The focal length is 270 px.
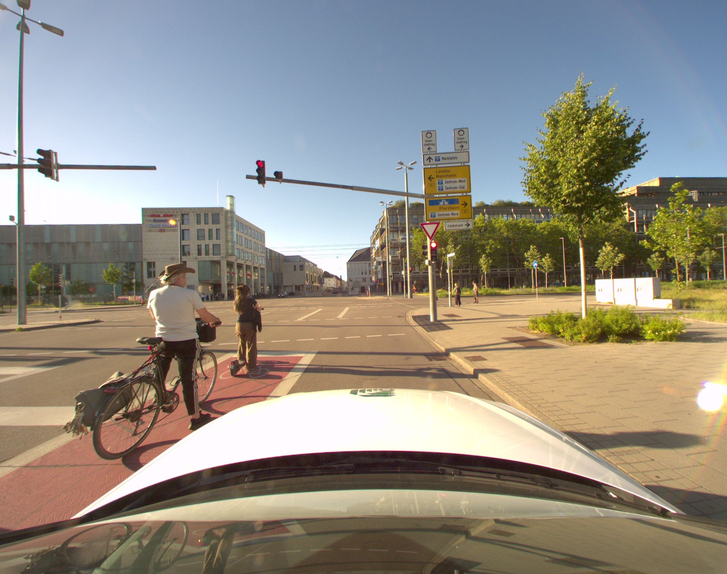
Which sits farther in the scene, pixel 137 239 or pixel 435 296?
pixel 137 239

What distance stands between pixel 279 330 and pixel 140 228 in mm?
70738

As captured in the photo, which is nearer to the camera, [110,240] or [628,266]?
[110,240]

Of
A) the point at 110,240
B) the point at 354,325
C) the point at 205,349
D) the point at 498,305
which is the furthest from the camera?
the point at 110,240

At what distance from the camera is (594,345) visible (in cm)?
570

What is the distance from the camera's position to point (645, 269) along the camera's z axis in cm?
6862

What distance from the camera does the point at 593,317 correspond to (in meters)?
6.53

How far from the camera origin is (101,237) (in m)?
59.8

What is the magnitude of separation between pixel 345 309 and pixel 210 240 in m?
56.2

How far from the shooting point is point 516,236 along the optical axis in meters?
59.5

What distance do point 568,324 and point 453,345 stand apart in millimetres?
2844

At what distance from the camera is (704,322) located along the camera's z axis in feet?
25.2

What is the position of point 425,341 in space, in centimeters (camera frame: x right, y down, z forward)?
(154, 149, 735)

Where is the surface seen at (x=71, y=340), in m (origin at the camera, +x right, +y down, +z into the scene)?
(-9.13, 1.67, 8.35)

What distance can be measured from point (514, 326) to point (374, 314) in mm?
7215

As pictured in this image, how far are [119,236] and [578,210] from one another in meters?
80.7

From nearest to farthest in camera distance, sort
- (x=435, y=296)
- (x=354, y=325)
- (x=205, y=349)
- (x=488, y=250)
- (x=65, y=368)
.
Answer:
(x=205, y=349) → (x=65, y=368) → (x=354, y=325) → (x=435, y=296) → (x=488, y=250)

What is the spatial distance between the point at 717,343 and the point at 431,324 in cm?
657

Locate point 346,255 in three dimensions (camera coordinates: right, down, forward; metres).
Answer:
(-3.03, -4.00, 37.16)

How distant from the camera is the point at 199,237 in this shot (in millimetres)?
61394

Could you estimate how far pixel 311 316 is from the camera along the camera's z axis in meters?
14.2

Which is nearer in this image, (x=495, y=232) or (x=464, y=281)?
(x=495, y=232)

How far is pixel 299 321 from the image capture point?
12152 mm
